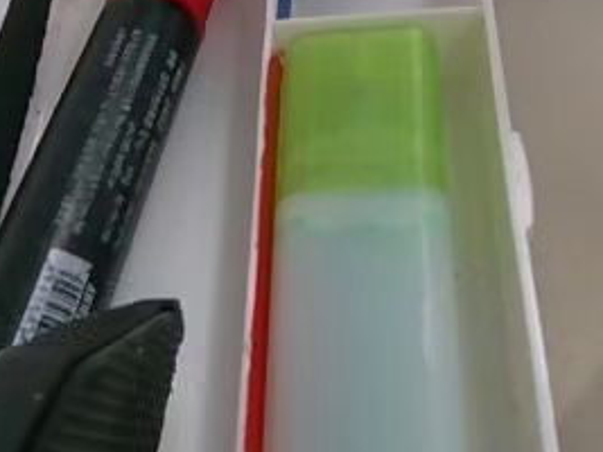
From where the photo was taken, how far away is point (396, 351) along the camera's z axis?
12.1 cm

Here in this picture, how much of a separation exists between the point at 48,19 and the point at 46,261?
69mm

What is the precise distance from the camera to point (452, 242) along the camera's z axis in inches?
5.44

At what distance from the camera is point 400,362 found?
0.393 feet

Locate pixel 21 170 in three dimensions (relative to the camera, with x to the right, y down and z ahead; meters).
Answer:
(-0.046, -0.009, 0.157)

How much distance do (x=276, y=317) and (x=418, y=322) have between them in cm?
2.0

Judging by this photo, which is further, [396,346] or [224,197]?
[224,197]

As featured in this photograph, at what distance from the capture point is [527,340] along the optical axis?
4.75 inches

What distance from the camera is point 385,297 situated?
12.6cm

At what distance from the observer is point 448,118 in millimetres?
149

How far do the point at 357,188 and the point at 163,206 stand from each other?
0.038m

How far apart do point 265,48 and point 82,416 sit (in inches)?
3.66

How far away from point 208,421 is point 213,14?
0.084 m

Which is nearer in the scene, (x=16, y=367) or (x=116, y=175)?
(x=16, y=367)

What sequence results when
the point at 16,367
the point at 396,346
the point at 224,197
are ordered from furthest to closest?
the point at 224,197 → the point at 396,346 → the point at 16,367

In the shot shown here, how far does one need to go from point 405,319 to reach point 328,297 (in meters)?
0.012

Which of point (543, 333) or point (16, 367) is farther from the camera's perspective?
point (543, 333)

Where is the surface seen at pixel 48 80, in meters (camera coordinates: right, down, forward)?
(-0.046, -0.026, 0.172)

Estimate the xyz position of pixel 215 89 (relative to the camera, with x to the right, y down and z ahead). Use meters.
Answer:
(-0.015, -0.025, 0.169)

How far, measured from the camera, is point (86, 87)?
0.491ft

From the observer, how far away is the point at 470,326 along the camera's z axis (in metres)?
0.131

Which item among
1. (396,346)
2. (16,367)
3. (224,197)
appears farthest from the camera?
(224,197)

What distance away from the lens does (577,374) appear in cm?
12.6
